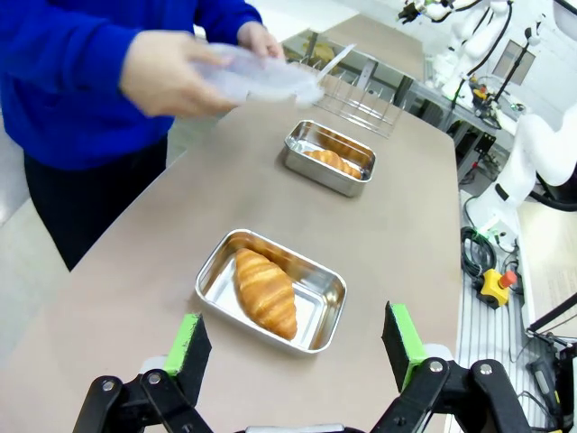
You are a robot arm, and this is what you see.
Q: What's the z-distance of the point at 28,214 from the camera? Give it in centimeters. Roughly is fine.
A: 132 cm
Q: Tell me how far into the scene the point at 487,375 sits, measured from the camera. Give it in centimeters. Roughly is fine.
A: 9 cm
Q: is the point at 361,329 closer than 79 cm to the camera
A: yes
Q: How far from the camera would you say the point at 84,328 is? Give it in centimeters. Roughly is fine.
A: 36 cm
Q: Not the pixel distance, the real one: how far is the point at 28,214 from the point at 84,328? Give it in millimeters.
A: 1468 mm
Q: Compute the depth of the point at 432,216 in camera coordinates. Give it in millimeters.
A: 692 mm
